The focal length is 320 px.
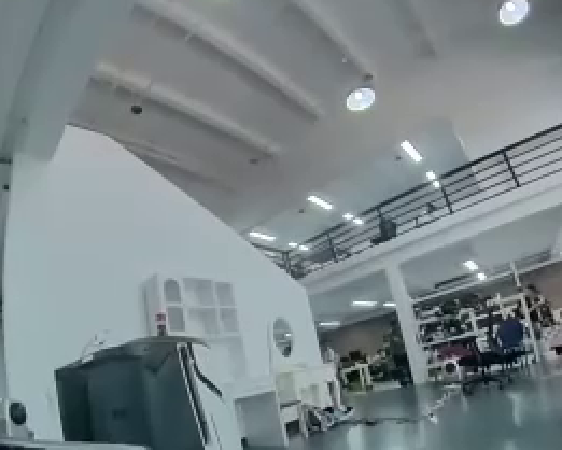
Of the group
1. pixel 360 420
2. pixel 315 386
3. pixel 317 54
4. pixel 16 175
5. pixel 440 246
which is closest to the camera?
pixel 16 175

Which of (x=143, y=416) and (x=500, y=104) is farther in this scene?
(x=500, y=104)

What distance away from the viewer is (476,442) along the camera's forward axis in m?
1.610

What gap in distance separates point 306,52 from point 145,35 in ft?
9.100

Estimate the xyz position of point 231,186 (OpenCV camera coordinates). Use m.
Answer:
(-1.229, -0.990, 8.321)

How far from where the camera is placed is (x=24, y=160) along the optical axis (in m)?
1.747

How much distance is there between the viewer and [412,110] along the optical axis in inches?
263.23

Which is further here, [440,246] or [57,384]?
[440,246]

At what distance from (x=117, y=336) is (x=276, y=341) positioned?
83.20 inches

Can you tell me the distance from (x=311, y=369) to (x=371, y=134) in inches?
214.18

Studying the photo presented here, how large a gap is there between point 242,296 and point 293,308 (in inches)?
40.70

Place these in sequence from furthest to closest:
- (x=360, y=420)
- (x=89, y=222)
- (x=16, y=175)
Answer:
(x=360, y=420)
(x=89, y=222)
(x=16, y=175)

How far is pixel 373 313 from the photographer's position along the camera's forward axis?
23.579ft

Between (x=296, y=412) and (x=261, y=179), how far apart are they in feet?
20.047

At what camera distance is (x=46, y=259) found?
1.590m

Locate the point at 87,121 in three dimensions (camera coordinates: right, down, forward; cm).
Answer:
(-374.1, -221.6, 604.1)

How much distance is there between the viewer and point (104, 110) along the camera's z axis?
598.5 cm

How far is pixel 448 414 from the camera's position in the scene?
2.458m

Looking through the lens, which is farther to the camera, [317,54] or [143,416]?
[317,54]

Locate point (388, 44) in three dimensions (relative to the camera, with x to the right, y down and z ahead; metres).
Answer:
(1.903, -3.348, 5.778)

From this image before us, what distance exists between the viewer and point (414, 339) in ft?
16.608

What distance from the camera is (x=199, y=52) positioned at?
18.689 ft

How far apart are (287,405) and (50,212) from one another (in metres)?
2.785
